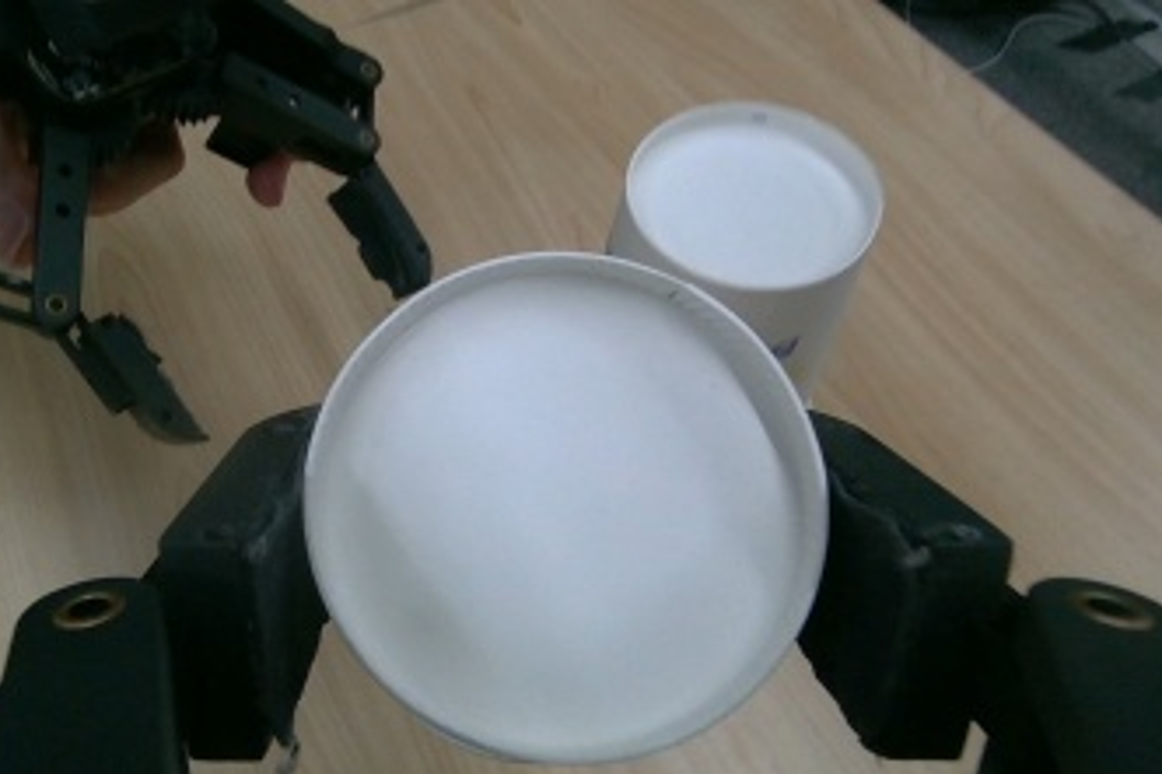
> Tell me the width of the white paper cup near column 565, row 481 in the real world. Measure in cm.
Approx. 5.4 cm
